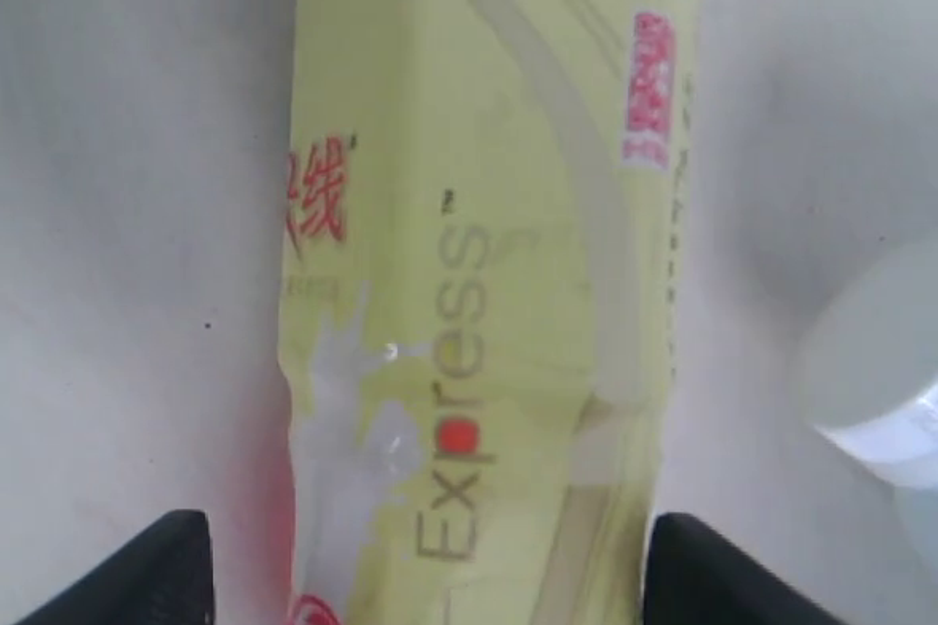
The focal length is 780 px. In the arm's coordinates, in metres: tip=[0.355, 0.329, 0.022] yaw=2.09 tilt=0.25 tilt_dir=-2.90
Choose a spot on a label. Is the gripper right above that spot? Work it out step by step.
Label: at (469, 399)
Spot straight below the gripper: (423, 559)
Error right in the picture ≈ 0.005 m
Error up in the picture ≈ 0.028 m
Picture right, in the arm's axes = (cos(yaw), sin(yaw)) = (cos(2.09), sin(2.09)) = (-0.496, 0.868)
Picture up, in the arm's axes = (-sin(yaw), cos(yaw)) = (-0.868, -0.496)
Move = error right × picture right + error up × picture up = 0.005 × (-0.496, 0.868) + 0.028 × (-0.868, -0.496) = (-0.027, -0.010) m
New position = tip + move = (0.355, 0.329) + (-0.027, -0.010) = (0.328, 0.319) m
Length of the move = √((-0.027)² + (-0.010)²) = 0.029 m
Lined up (within 0.02 m)? 0.029 ≥ 0.02, so no
